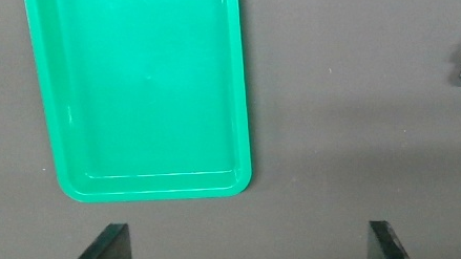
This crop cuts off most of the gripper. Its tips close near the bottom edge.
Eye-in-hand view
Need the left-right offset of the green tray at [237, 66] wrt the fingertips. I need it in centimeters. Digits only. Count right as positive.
-3.8
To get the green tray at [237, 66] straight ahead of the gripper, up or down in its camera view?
up
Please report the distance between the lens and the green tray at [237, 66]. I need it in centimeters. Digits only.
50.9
